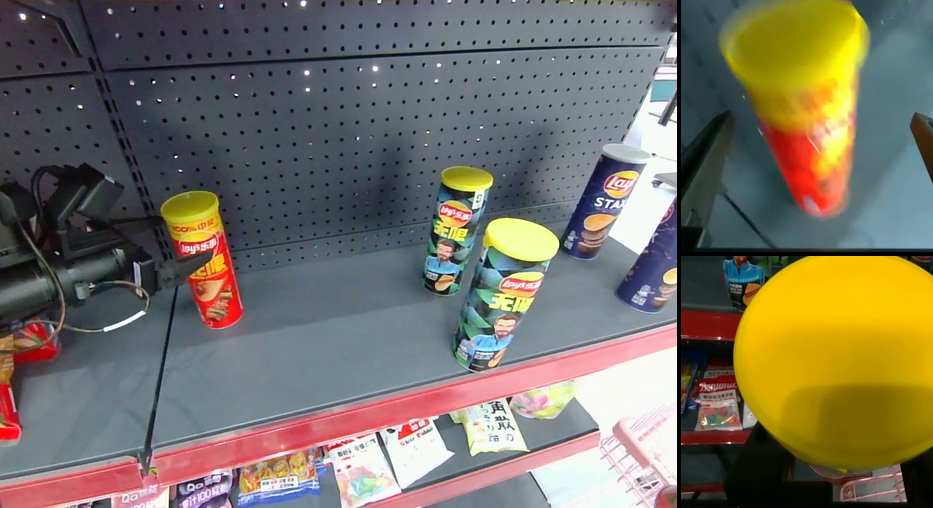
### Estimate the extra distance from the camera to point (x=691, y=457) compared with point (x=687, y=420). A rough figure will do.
319 mm

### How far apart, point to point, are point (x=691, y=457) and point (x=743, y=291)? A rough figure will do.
901 mm

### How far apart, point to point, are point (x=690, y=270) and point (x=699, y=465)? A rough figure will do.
824 mm

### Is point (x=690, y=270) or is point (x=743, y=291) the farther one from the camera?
point (x=690, y=270)

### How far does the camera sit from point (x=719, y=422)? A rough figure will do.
683 mm

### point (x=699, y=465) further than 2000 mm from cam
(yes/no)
no

